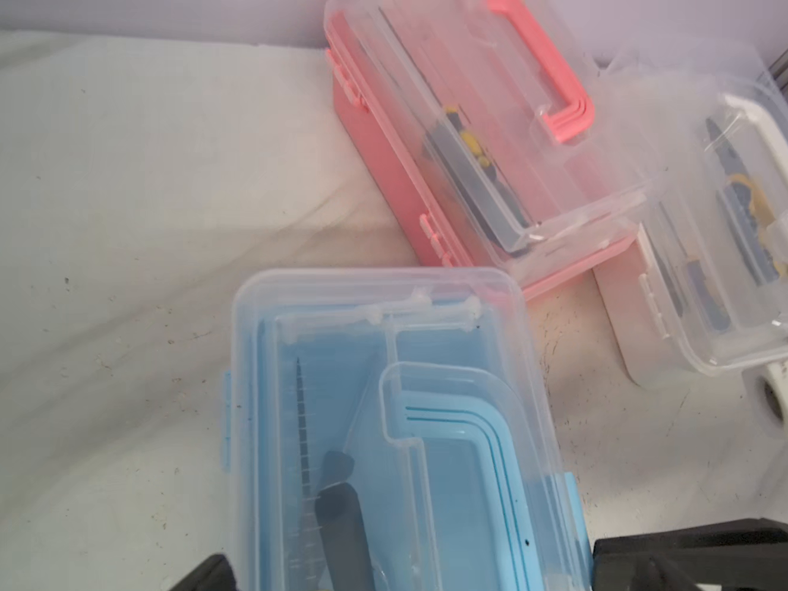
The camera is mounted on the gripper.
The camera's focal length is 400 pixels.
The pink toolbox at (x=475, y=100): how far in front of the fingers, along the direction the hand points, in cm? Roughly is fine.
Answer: 26
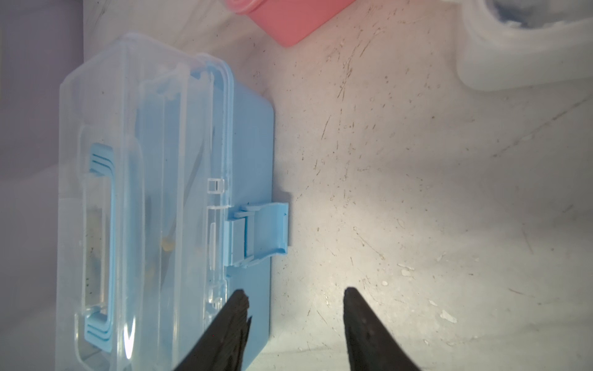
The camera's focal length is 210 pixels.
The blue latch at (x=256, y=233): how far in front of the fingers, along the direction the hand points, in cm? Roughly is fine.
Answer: 8
